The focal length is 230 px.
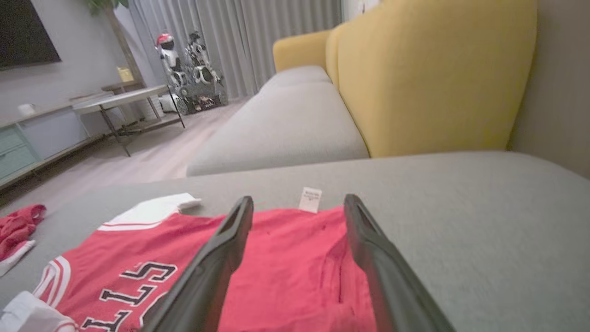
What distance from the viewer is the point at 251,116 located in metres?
0.925

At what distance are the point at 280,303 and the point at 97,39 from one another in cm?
382.8

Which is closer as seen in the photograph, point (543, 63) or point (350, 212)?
point (350, 212)

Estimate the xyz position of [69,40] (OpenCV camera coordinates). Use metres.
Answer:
(-2.409, -1.540, 2.267)

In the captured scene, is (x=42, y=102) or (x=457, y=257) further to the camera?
(x=42, y=102)

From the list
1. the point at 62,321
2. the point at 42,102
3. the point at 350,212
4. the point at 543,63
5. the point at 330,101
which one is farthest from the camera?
the point at 42,102

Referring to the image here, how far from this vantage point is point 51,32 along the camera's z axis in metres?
2.087

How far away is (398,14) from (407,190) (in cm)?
37.5

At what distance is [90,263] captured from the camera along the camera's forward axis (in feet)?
0.998

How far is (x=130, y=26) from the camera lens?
3.154 m

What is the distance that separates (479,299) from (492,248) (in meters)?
0.070

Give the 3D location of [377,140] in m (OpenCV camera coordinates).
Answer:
(0.219, -0.119, 0.607)

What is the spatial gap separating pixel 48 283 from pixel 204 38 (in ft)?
12.861

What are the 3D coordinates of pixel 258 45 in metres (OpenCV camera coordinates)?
(-0.543, -2.061, 3.341)

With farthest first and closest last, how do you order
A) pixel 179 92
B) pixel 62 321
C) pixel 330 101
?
pixel 179 92 → pixel 330 101 → pixel 62 321

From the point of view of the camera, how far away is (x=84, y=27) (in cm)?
243.3

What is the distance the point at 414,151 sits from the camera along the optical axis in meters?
0.547

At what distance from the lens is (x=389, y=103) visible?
519 mm

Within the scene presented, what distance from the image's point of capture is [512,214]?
27.1 centimetres

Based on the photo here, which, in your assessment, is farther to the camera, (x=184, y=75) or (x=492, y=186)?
(x=184, y=75)

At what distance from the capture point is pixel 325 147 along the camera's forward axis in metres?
0.633

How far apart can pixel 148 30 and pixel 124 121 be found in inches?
64.12

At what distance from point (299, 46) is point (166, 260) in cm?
281.3
